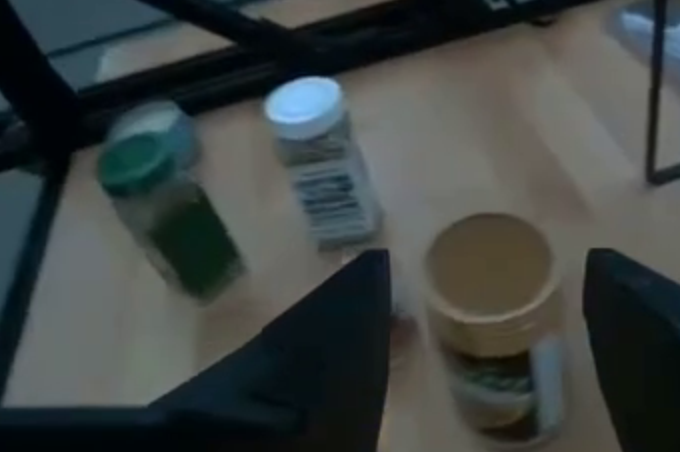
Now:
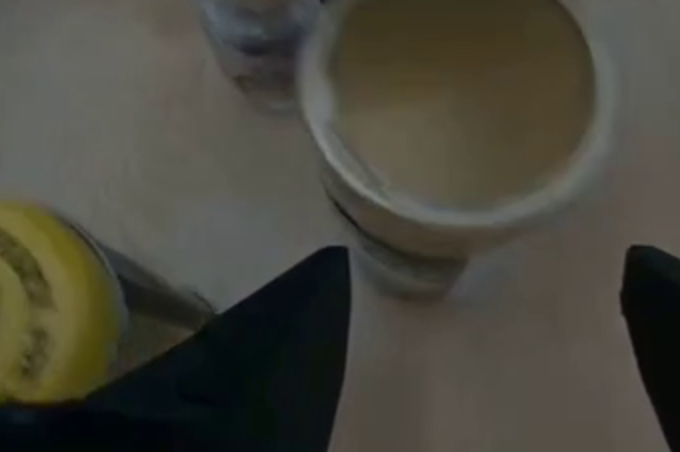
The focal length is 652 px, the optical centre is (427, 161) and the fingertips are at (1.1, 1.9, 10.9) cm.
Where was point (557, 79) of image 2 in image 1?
[532, 252]
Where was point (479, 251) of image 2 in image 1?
[531, 337]
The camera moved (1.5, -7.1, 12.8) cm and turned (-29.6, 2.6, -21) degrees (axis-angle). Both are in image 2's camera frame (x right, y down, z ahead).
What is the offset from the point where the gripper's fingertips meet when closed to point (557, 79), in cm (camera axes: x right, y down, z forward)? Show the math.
In image 1: (532, 252)
Lens distortion: small
Corrected for the turn = (532, 252) rotated by (29.6, -2.6, 21) degrees = (529, -60)
Parallax in y = -60 - 79 = -139 px
Pixels from centre = -60 - 161 = -221 px
Depth = (focal length * move down - pixels from centre * move ahead) / parallax = (652 * (-7.1) - (-221) * 12.8) / (-139) = (-4629.2 - (-2828.8)) / (-139) = -1800.4 / (-139) = 13.0 cm
Right of the camera = (x - centre x) * depth / focal length = (557 - 427) * 13.0 / 652 = 2.6 cm
Down from the camera = (y - centre y) * depth / focal length = (79 - 161) * 13.0 / 652 = -1.6 cm
From the fingertips = (right, down, depth) - fingertips = (2.6, -1.6, 13.0) - (1.1, 1.9, 10.9) = (1.5, -3.5, 2.1) cm
Would the fingertips close on that exact spot? no
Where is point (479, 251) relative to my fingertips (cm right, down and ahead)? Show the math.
In image 1: (531, 337)
Lens distortion: small
Corrected for the turn = (531, 337) rotated by (29.6, -2.6, 21) degrees = (493, 20)
Parallax in y = 20 - 251 = -231 px
Pixels from centre = 20 - 161 = -141 px
Depth = (focal length * move down - pixels from centre * move ahead) / parallax = (652 * (-7.1) - (-141) * 12.8) / (-231) = (-4629.2 - (-1804.8)) / (-231) = -2824.4 / (-231) = 12.2 cm
Right of the camera = (x - centre x) * depth / focal length = (479 - 427) * 12.2 / 652 = 1.0 cm
Down from the camera = (y - centre y) * depth / focal length = (251 - 161) * 12.2 / 652 = 1.7 cm
From the fingertips = (right, down, depth) - fingertips = (1.0, 1.7, 12.2) - (1.1, 1.9, 10.9) = (-0.1, -0.2, 1.3) cm
Would the fingertips close on that exact spot? maybe
